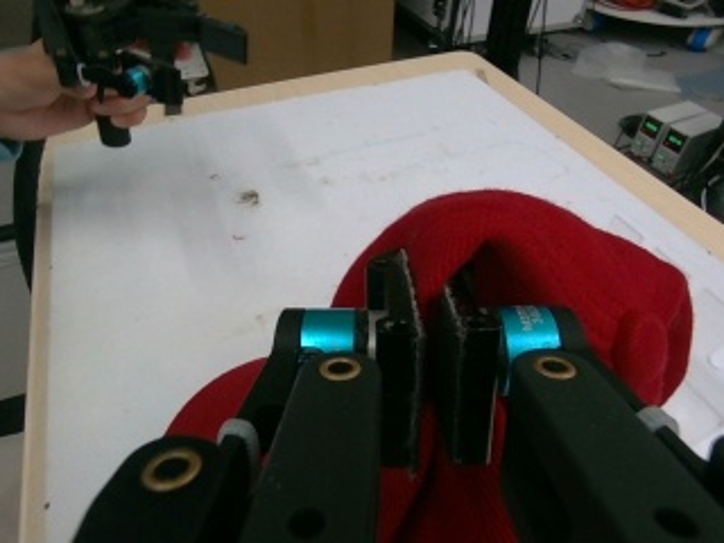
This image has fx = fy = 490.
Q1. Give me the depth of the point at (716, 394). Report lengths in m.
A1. About 0.314 m.

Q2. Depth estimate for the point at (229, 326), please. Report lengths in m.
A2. About 0.349 m.

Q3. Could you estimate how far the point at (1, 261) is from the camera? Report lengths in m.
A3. About 1.339 m.

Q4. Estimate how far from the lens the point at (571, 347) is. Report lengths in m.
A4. About 0.079 m.

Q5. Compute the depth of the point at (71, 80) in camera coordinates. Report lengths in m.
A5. About 0.292 m.

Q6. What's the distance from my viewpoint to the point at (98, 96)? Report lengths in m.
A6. About 0.361 m.

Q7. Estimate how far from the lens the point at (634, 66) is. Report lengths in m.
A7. About 2.300 m.

